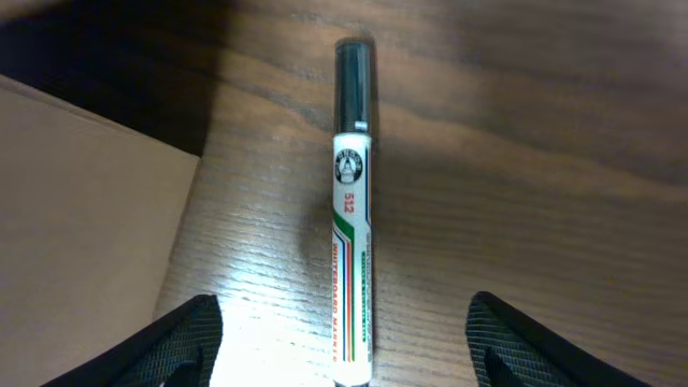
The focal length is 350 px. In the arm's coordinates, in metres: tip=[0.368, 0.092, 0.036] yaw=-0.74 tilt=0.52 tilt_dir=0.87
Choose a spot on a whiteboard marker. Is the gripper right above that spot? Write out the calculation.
Whiteboard marker: at (352, 215)
Going straight down, the gripper lands at: (343, 295)
Gap right in the image ≈ 0.003 m
Gap up in the image ≈ 0.029 m
Image right, in the arm's axes = (cos(yaw), sin(yaw)) = (cos(-0.74), sin(-0.74)) = (0.738, -0.674)
Image up, in the arm's axes = (-sin(yaw), cos(yaw)) = (0.674, 0.738)
Move = gap right · image right + gap up · image up = 0.003 · (0.738, -0.674) + 0.029 · (0.674, 0.738) = (0.022, 0.019) m
Target = tip + move = (0.368, 0.092) + (0.022, 0.019) = (0.390, 0.111) m
Length of the move = √(0.022² + 0.019²) = 0.029 m
Lined up (within 0.02 m)? 0.029 ≥ 0.02, so no
